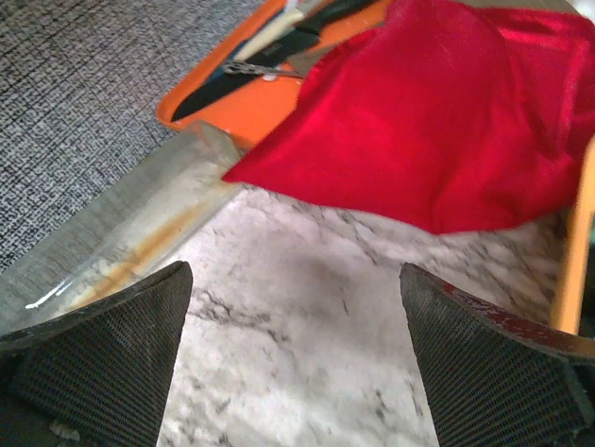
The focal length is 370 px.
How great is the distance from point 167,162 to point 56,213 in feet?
0.412

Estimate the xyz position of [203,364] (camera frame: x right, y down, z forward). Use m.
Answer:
(-0.060, 0.090, 0.235)

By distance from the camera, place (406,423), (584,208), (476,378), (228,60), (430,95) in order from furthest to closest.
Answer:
(228,60)
(430,95)
(406,423)
(584,208)
(476,378)

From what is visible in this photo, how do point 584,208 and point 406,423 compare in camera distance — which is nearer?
point 584,208

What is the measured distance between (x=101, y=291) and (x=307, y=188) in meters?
0.179

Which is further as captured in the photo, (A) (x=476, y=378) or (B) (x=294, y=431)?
(B) (x=294, y=431)

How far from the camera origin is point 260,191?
31.2 centimetres

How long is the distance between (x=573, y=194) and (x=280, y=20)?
385 millimetres

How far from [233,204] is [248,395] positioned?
0.151m

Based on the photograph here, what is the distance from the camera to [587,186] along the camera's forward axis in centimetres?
18.1

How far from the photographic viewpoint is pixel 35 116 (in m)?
0.304

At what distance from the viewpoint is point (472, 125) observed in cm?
26.3

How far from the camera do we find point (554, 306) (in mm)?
191

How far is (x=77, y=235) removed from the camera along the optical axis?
0.295 m

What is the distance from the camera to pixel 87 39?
12.72 inches

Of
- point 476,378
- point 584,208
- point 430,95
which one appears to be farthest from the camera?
point 430,95

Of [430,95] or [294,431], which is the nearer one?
[294,431]

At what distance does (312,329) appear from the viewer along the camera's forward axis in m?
0.235

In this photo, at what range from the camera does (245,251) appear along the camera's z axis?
0.918ft

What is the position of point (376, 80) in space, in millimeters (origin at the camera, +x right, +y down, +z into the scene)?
(47, -84, 218)

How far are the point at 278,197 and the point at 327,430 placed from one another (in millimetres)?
173

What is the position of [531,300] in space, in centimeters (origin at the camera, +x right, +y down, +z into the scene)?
(14.1, 4.7, 22.0)
